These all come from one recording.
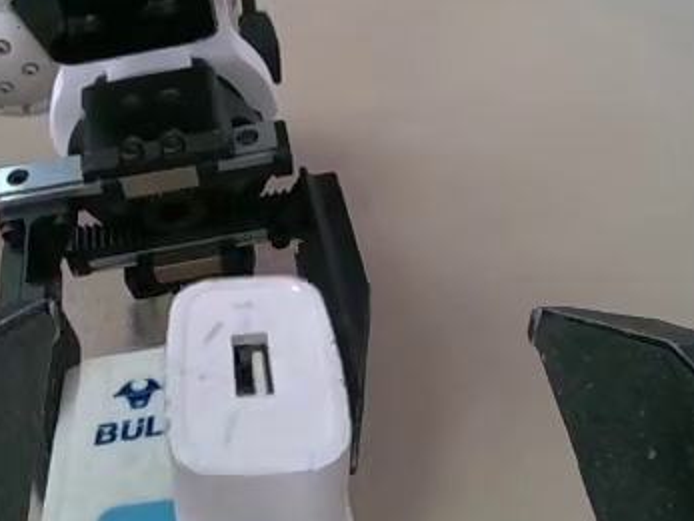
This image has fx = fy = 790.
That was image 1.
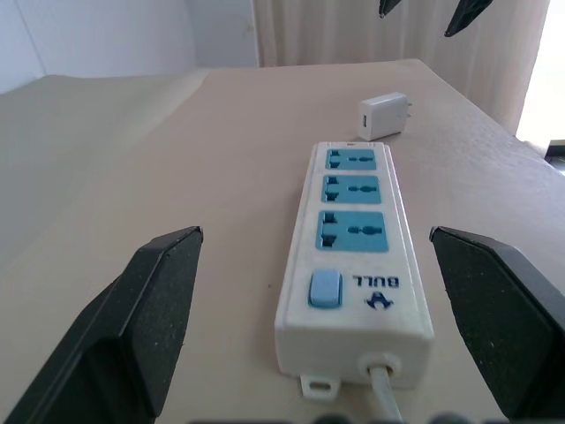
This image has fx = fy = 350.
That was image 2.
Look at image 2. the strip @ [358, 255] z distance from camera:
14.7 cm
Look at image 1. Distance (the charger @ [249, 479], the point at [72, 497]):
7.5 cm
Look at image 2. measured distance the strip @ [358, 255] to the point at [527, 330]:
8.4 cm
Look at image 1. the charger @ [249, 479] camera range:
11.2 cm
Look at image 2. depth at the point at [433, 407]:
13.0 cm
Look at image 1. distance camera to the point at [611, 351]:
9.1 cm
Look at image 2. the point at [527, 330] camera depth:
6.4 cm
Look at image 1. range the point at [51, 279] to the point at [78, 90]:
5.0 cm
